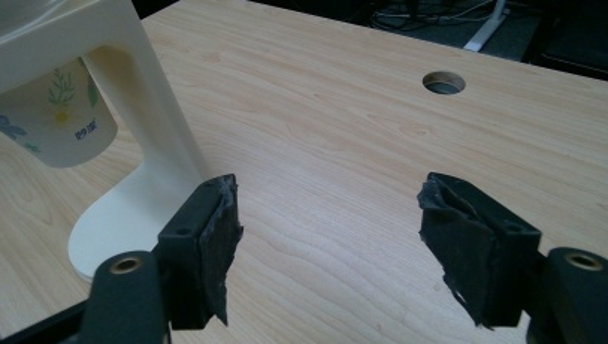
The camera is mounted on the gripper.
[request] Need depth of the spot at (41, 54) from the camera. Report lengths in millimetres.
[reply] 150 millimeters
[request] How much further from the lens than the spot at (529, 211) is the spot at (399, 138)? Report lengths in millimetres.
[reply] 71 millimeters
[request] I need to know: is the spot at (194, 157) nearer the camera than the spot at (377, 184) is?
[reply] Yes
